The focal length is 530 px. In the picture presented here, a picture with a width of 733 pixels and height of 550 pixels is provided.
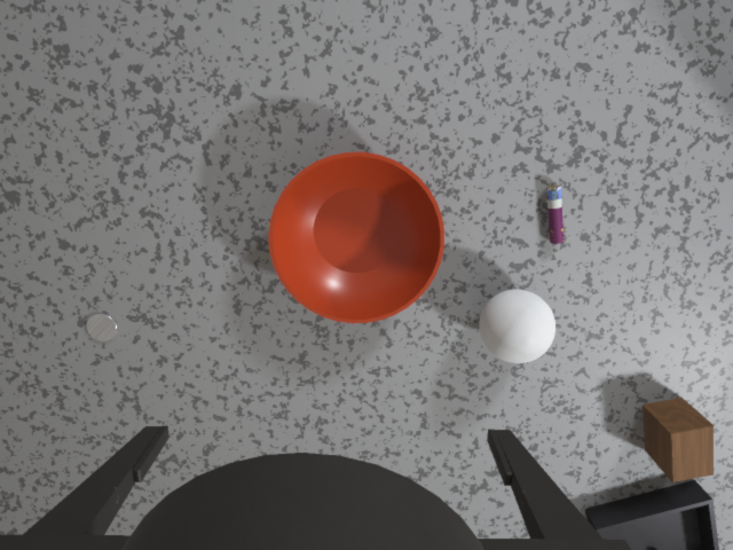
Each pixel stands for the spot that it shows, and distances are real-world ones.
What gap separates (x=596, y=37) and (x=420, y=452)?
360mm

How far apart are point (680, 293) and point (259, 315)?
34.6 cm

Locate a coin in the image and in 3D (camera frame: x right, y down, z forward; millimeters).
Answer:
[102,327], at (-214, 42, 428)

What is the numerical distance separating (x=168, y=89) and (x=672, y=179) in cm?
38.2

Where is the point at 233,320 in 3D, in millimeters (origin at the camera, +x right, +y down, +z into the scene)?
(-109, 37, 431)

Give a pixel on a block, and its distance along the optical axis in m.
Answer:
(678, 439), 0.424 m

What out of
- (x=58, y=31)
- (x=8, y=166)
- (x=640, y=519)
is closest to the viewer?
(x=58, y=31)

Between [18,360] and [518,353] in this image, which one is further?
[18,360]

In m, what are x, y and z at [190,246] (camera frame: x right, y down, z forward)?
(-0.137, -0.022, 0.412)

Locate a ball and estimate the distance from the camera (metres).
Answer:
(517,325), 0.381 metres

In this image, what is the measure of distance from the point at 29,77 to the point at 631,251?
1.536 feet

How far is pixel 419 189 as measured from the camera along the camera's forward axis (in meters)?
0.373

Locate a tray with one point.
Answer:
(664, 528)

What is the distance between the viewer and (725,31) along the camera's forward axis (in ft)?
1.228

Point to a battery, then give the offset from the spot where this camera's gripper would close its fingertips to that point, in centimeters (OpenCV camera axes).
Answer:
(554, 214), offset (15.5, -9.4, 23.9)

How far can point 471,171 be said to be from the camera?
0.399 m

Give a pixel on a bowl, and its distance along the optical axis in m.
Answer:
(356, 237), 0.409 m

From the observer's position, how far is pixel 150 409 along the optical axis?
454mm

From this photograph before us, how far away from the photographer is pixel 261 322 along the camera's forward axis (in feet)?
1.418

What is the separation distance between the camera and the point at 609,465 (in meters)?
0.483

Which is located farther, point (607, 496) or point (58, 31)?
point (607, 496)

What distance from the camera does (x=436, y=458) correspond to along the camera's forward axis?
477 millimetres

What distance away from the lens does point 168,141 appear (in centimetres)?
38.7
